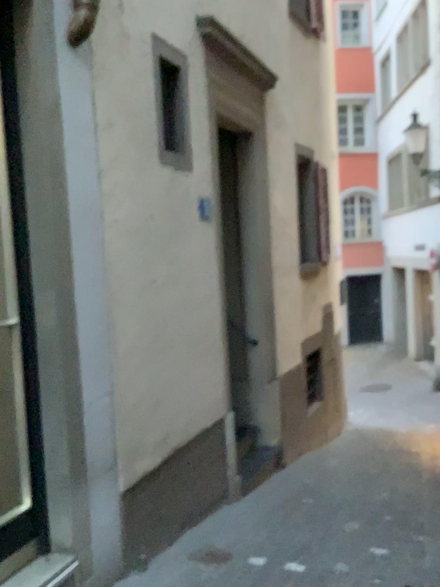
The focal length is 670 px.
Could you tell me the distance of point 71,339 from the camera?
3168 millimetres

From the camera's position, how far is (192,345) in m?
4.51

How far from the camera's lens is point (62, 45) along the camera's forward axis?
123 inches

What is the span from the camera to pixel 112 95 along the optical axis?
3503 millimetres

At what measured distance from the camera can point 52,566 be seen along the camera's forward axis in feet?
10.0

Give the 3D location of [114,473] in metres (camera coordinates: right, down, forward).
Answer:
(-0.53, 0.91, 3.43)

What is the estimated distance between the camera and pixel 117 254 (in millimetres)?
3532

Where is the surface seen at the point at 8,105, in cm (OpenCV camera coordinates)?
(-93, -83, 299)

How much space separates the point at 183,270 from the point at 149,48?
4.47 ft

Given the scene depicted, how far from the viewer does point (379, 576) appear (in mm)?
3629

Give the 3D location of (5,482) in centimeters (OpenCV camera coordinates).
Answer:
(-105, 93, 333)

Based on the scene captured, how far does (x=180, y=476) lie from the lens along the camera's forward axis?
427cm

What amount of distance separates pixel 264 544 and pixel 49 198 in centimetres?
241

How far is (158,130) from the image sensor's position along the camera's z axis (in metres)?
4.05

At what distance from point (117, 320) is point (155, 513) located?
3.96 ft
